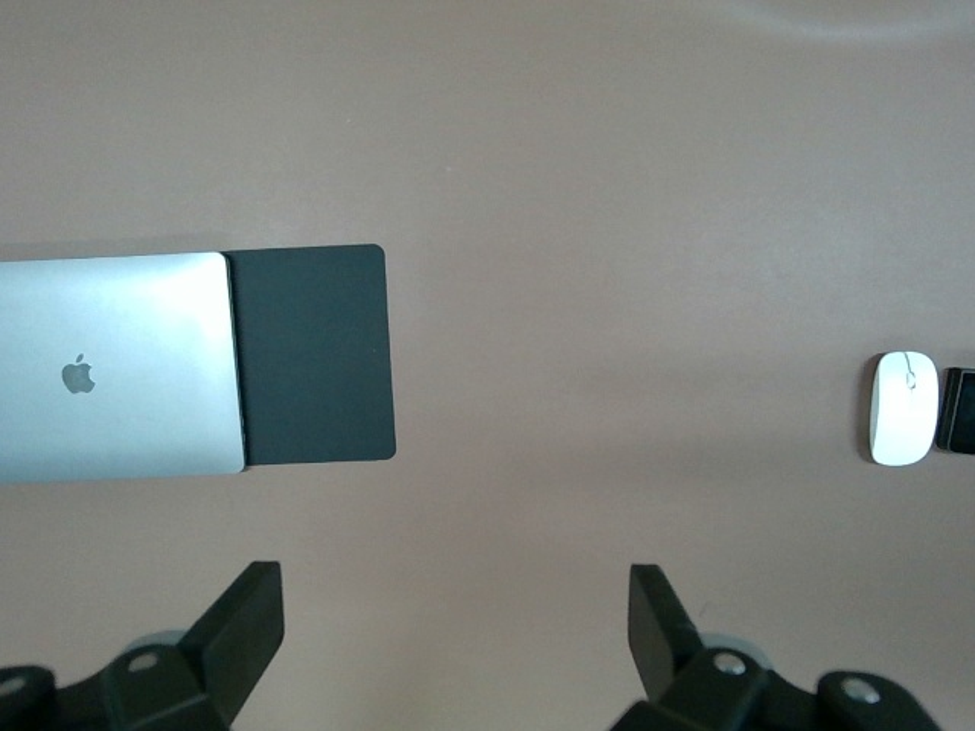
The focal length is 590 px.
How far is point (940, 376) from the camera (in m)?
0.580
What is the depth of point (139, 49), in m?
0.539
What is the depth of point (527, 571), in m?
0.595
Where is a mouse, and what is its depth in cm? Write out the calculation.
Location: (905, 381)
Edges: (901, 464), (908, 352)
Size in pixels = sqrt((908 - 901)^2 + (464 - 352)^2) = 112 px
Real size: about 11.0 cm
Distance = focal length * real size / size in pixels = 590 * 11.0 / 112 = 57.9 cm
